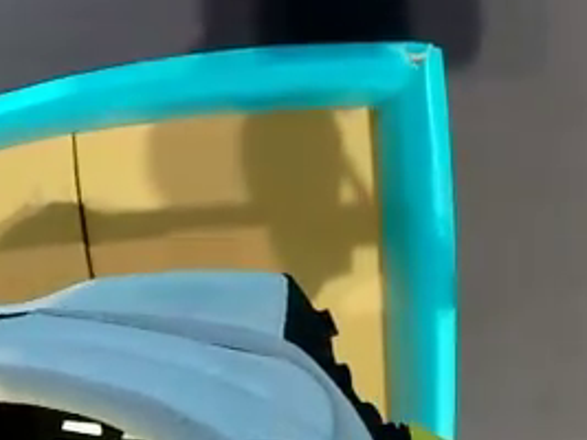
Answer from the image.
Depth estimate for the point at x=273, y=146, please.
30.2 centimetres

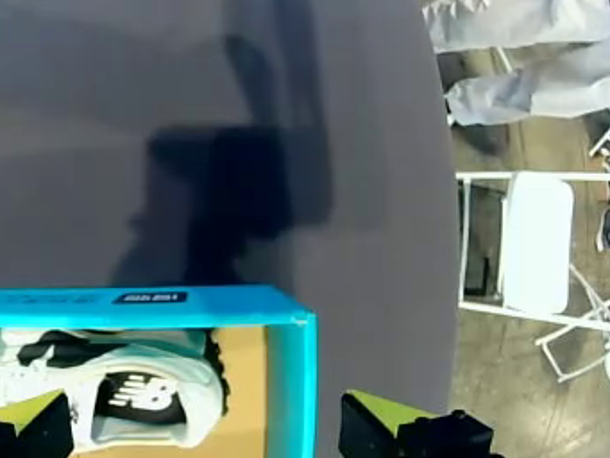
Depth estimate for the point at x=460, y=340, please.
136.7 centimetres

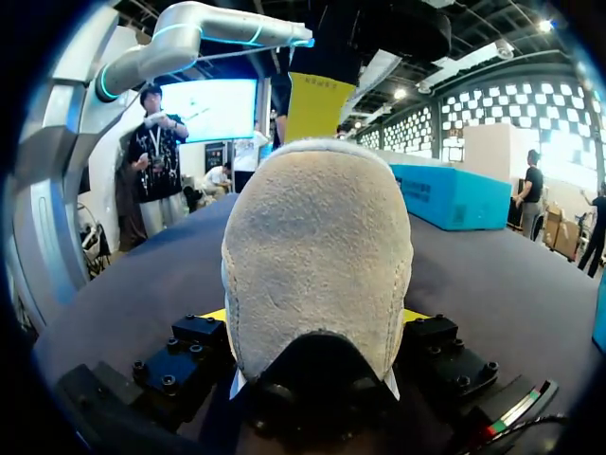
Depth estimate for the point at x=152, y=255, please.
24.2 centimetres

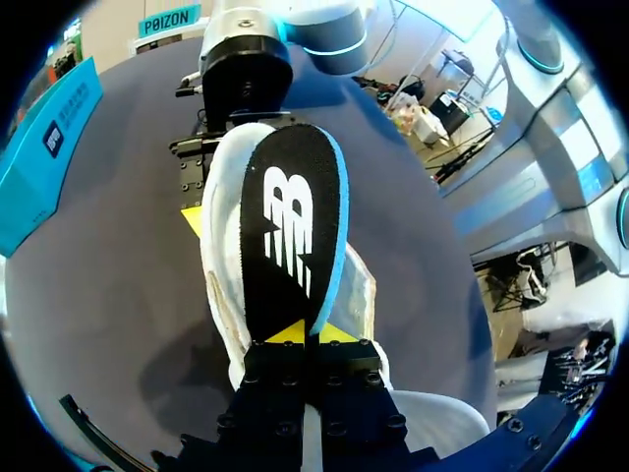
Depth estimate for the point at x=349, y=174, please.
27.0 centimetres

